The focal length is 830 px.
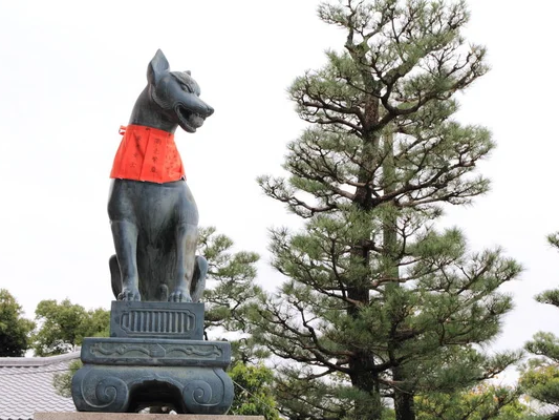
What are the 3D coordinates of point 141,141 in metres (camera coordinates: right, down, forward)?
(-0.76, -0.38, 4.54)

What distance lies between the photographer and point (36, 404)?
15084 mm

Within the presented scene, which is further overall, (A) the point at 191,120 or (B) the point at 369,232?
(B) the point at 369,232

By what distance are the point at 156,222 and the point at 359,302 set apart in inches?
280

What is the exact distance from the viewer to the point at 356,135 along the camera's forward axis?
12483 mm

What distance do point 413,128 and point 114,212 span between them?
27.1 ft

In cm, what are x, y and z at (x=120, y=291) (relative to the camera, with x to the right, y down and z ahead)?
(-89, 46, 465)

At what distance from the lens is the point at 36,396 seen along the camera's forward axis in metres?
15.6

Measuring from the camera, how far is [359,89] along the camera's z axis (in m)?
11.6

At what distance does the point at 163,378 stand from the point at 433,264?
7.39 meters

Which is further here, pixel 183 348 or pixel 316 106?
pixel 316 106

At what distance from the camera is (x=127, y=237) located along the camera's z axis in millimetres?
4410

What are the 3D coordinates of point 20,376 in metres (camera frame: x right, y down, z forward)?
(-5.24, 3.36, 16.77)

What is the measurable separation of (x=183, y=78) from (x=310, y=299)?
716cm

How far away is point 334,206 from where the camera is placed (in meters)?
12.0

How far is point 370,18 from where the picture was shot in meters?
11.7

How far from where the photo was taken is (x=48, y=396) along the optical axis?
15.7 metres

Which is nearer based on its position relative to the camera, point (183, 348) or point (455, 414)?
point (183, 348)

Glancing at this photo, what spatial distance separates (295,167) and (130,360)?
8017 mm

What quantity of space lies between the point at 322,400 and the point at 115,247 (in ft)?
24.9

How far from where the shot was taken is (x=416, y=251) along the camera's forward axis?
10.8 meters
